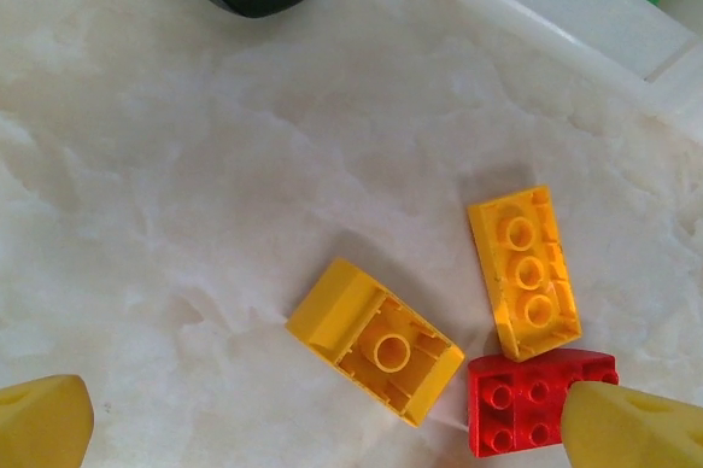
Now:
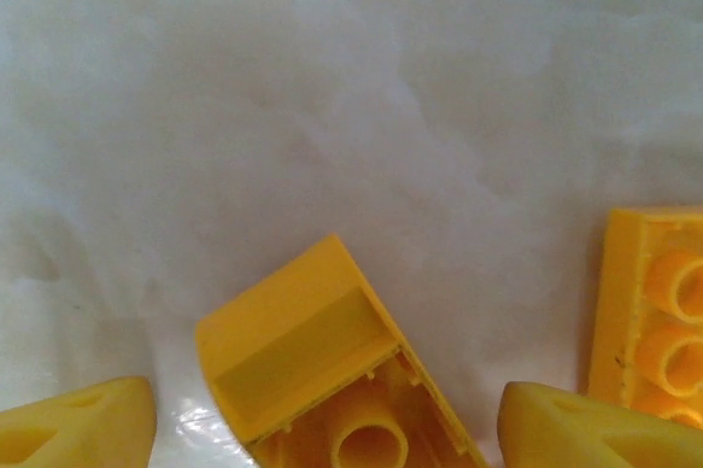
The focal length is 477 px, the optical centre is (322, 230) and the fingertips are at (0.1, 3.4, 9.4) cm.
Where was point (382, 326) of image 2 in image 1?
[377, 287]
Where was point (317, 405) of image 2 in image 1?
[360, 334]
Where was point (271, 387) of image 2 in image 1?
[337, 334]
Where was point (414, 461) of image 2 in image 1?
[414, 352]
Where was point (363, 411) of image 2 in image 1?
[382, 332]
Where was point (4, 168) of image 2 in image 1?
[164, 268]
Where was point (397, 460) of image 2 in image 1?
[406, 351]
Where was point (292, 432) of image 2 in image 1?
[352, 352]
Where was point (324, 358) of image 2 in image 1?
[356, 311]
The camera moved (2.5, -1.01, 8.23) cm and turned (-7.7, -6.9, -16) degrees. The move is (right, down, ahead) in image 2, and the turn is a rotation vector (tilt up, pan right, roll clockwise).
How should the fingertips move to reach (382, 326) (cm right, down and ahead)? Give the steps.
In image 1: (377, 287)
Lens distortion: small
With the camera's turn undone = (377, 287) rotated by (7.7, 6.9, 16) degrees = (426, 245)
Shift in y = 245 - 326 = -81 px
Pixels from centre = 245 - 230 = 15 px
Depth = (focal length * move down - pixels from centre * move ahead) / shift = (477 * (-1.01) - 15 * 8.23) / (-81) = (-481.77 - 123.45) / (-81) = -605.22 / (-81) = 7.5 cm
Right of the camera = (x - centre x) * depth / focal length = (382 - 322) * 7.5 / 477 = 0.9 cm
Down from the camera = (y - centre y) * depth / focal length = (326 - 230) * 7.5 / 477 = 1.5 cm
From the fingertips = (right, down, depth) - fingertips = (0.9, 1.5, 7.5) - (0.1, 3.4, 9.4) = (0.8, -1.9, -1.9) cm
Between the fingers? no
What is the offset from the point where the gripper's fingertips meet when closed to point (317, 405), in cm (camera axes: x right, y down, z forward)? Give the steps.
In image 1: (360, 334)
Lens distortion: small
With the camera's turn undone = (360, 334) rotated by (7.7, 6.9, 16) degrees = (395, 284)
Shift in y = 284 - 405 = -121 px
Pixels from centre = 284 - 230 = 54 px
Depth = (focal length * move down - pixels from centre * move ahead) / shift = (477 * (-1.01) - 54 * 8.23) / (-121) = (-481.77 - 444.42) / (-121) = -926.19 / (-121) = 7.7 cm
Right of the camera = (x - centre x) * depth / focal length = (317 - 322) * 7.7 / 477 = -0.1 cm
Down from the camera = (y - centre y) * depth / focal length = (405 - 230) * 7.7 / 477 = 2.8 cm
From the fingertips = (right, down, depth) - fingertips = (-0.1, 2.8, 7.7) - (0.1, 3.4, 9.4) = (-0.2, -0.6, -1.7) cm
Between the fingers? maybe
